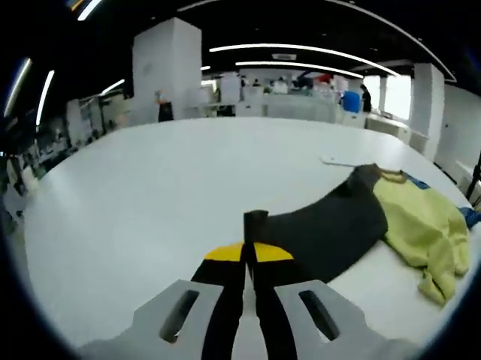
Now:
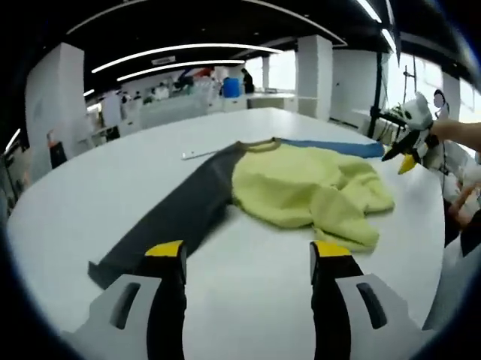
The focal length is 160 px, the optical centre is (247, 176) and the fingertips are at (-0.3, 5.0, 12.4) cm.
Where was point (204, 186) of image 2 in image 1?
[350, 199]
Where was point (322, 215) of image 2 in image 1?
[436, 263]
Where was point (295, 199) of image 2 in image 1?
[422, 240]
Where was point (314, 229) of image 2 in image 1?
[424, 272]
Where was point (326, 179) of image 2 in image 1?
[442, 229]
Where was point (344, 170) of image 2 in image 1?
[450, 225]
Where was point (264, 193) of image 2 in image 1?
[400, 225]
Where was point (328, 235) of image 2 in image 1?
[432, 281]
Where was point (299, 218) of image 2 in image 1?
[419, 259]
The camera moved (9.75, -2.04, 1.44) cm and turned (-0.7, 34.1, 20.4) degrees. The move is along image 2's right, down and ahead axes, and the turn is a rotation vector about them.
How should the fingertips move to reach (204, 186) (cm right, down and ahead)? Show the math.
Match in image 1: (350, 199)
Lens distortion: too large to triangulate
Depth ≈ 27.8 cm
Right of the camera = (x - centre x) * depth / focal length = (204 - 247) * 27.8 / 160 = -7.5 cm
Down from the camera = (y - centre y) * depth / focal length = (186 - 176) * 27.8 / 160 = 1.7 cm
From the fingertips = (right, down, depth) - fingertips = (-7.5, 1.7, 27.8) - (-0.3, 5.0, 12.4) = (-7.2, -3.3, 15.4) cm
Between the fingers? no
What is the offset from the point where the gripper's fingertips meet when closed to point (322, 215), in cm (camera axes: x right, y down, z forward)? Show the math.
Match in image 1: (436, 263)
Lens distortion: too large to triangulate
Depth ≈ 18.4 cm
Right of the camera ≈ 9.7 cm
Down from the camera ≈ 5.0 cm
From the fingertips = (right, down, depth) - fingertips = (9.7, 5.0, 18.4) - (-0.3, 5.0, 12.4) = (10.0, 0.0, 6.0) cm
Between the fingers? no
